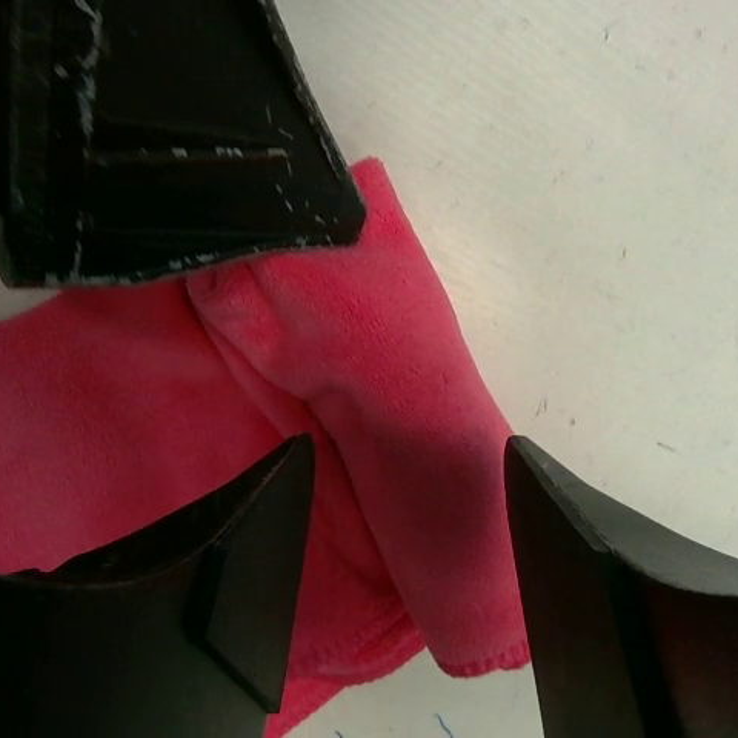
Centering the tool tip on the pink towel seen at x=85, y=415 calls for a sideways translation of 9 cm left.
